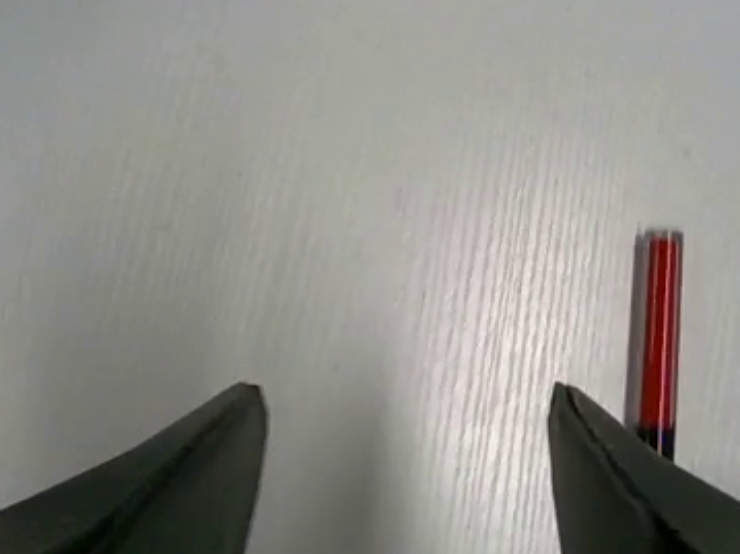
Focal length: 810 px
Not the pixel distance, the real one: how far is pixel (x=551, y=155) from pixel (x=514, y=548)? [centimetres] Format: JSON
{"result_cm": 13.2}

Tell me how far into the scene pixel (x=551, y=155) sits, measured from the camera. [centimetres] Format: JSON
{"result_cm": 27.3}

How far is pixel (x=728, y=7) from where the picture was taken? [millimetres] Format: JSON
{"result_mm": 281}

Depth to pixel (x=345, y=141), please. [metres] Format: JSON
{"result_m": 0.272}

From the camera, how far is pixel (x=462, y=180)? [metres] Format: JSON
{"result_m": 0.271}

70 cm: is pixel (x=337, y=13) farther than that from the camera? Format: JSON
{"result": false}

